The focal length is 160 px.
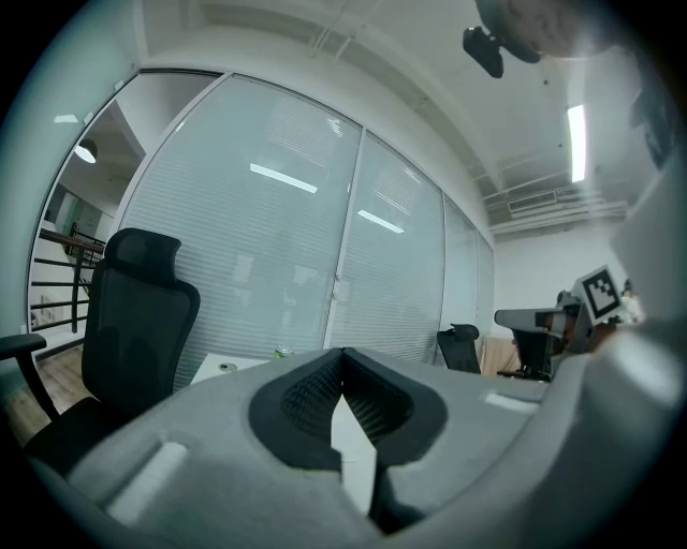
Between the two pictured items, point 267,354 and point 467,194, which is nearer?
point 267,354

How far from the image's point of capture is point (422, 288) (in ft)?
3.907

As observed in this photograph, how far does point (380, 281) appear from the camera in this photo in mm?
979

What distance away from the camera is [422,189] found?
1.334 meters

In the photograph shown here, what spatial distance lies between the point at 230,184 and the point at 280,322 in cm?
67.6

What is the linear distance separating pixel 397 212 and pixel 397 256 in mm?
333

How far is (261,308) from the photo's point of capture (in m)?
0.652

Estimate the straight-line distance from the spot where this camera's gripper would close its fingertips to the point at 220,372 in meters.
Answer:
0.561

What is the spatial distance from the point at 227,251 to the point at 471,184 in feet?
11.932

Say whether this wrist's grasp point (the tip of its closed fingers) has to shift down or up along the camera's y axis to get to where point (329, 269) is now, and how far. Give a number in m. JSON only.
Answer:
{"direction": "up", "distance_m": 0.063}

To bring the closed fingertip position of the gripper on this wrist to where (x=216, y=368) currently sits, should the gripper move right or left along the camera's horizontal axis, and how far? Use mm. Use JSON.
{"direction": "left", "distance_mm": 429}

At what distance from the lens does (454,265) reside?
1526mm

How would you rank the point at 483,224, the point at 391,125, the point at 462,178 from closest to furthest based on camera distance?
1. the point at 391,125
2. the point at 462,178
3. the point at 483,224

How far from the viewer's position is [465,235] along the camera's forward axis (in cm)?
177.6

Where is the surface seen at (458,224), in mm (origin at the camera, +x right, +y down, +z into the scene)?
(1397, -575, 1697)

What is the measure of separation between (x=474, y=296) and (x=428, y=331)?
1.229 metres

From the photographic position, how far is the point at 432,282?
1268mm

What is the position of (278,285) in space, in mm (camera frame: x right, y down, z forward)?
(-295, 64, 696)

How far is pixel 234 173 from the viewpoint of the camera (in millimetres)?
607

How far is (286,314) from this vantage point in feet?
2.305

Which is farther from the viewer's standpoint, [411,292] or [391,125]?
[391,125]

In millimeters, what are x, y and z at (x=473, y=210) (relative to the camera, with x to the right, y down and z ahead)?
(2106, -993, 2130)

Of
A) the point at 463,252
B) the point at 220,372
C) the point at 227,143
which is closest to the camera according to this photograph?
the point at 220,372

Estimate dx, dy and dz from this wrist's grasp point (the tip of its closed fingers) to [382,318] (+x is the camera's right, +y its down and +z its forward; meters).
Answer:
(0.230, 0.242, 0.859)

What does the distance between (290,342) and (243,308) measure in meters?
0.264

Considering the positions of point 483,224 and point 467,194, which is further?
point 483,224

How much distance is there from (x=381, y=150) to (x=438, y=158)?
1.182m
